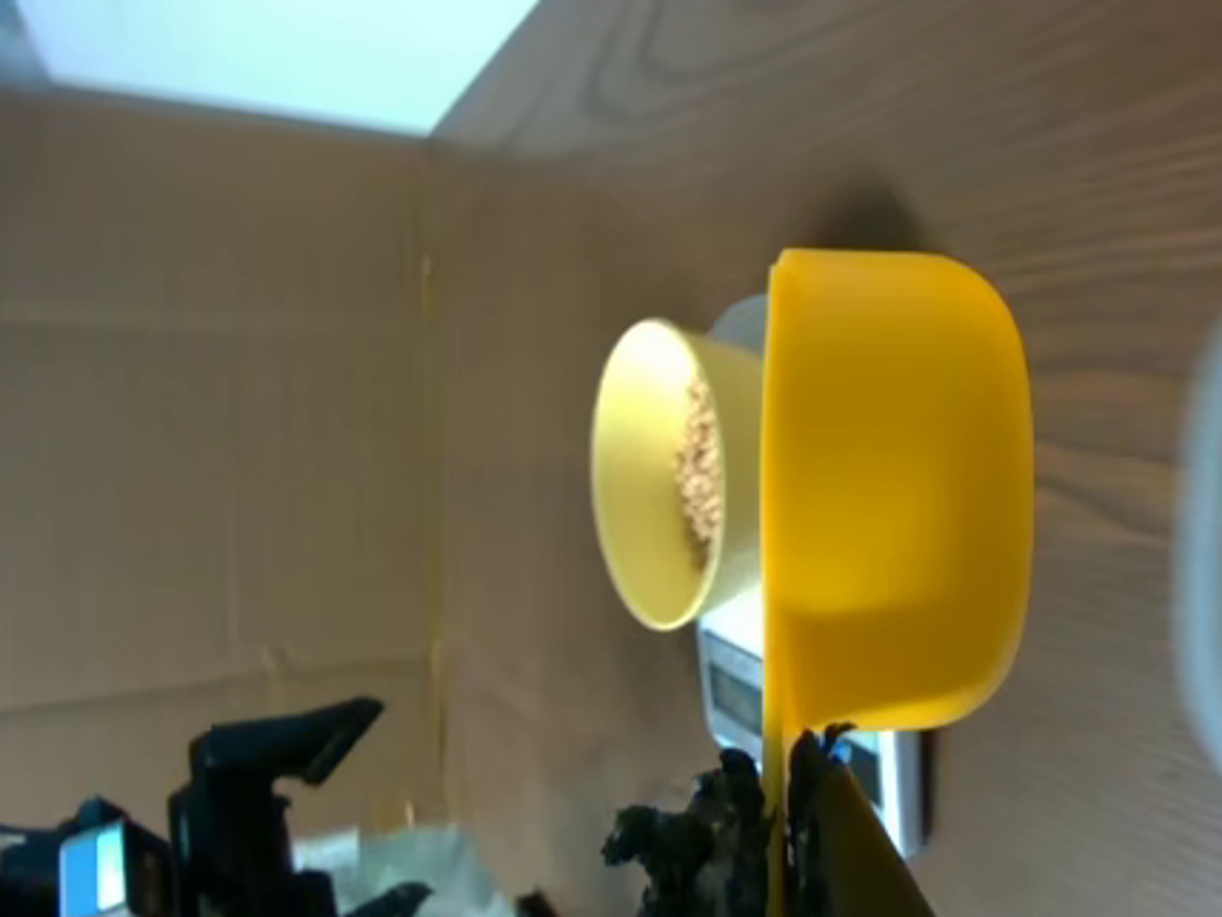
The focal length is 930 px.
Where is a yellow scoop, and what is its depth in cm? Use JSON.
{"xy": [895, 427], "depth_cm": 10.9}
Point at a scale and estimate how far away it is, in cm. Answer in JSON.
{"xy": [883, 755], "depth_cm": 34.7}
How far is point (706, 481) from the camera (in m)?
0.389
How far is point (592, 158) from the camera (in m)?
0.615
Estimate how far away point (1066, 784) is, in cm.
29.9
